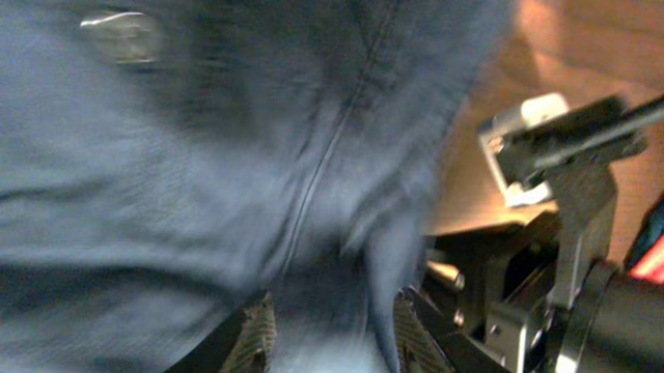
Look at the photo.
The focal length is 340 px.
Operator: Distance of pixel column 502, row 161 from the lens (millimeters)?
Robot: 132 mm
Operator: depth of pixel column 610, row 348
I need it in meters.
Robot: 0.118 m
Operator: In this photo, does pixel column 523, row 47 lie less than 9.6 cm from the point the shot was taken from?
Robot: no
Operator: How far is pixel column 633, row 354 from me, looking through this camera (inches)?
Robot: 4.5 in
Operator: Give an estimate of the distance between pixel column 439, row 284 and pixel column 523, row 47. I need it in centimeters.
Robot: 15.1 cm
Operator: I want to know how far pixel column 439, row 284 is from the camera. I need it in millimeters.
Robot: 190 mm
